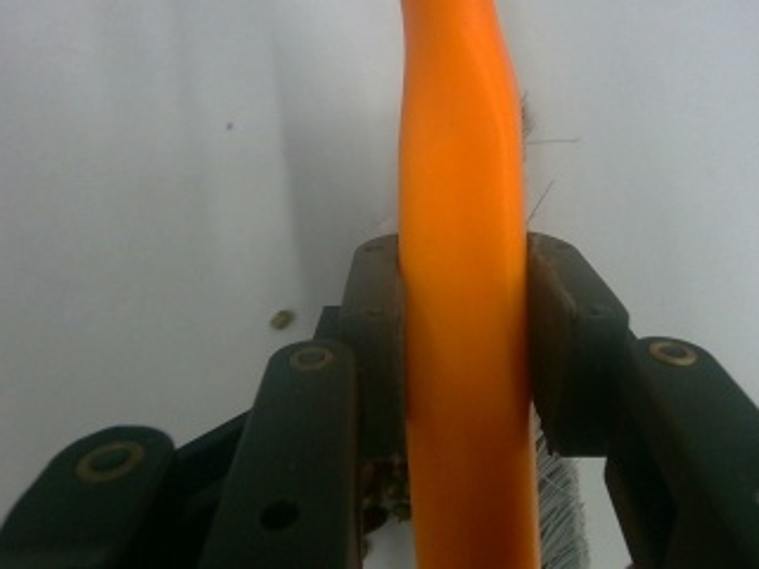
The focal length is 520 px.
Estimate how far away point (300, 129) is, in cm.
14.0
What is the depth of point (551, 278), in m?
0.09
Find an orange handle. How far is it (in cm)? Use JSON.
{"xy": [461, 129], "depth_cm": 7.9}
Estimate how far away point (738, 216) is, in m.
0.19
